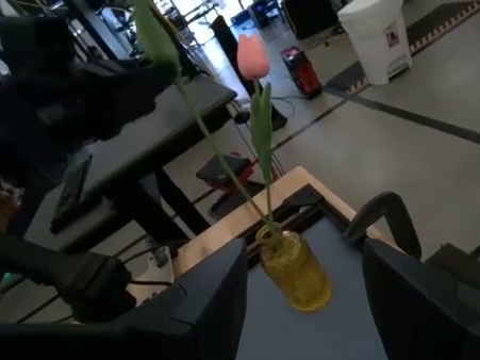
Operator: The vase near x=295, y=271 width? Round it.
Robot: 6 cm or so.
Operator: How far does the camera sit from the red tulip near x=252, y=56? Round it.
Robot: 35 cm.
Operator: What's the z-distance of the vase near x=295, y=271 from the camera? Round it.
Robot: It's about 42 cm away.
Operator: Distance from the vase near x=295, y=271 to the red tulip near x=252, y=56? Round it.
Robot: Roughly 25 cm in a straight line.
